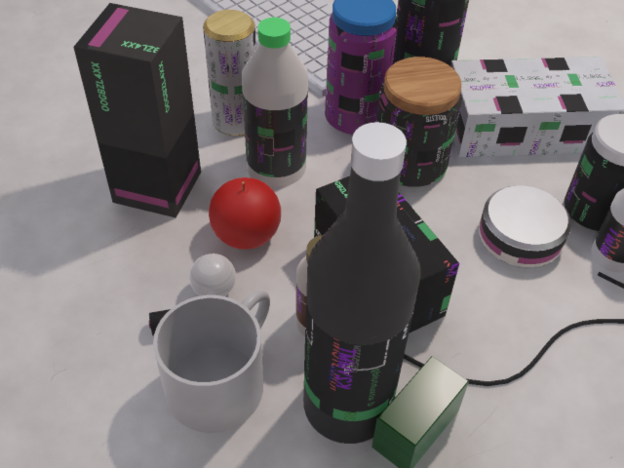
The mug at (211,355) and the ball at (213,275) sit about 7.1 centimetres from each other.
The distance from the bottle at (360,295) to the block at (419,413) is 15.6 centimetres.
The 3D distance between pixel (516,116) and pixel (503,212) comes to 12.1 centimetres.
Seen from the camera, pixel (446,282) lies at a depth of 67.4 centimetres.
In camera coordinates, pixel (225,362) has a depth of 68.1 centimetres.
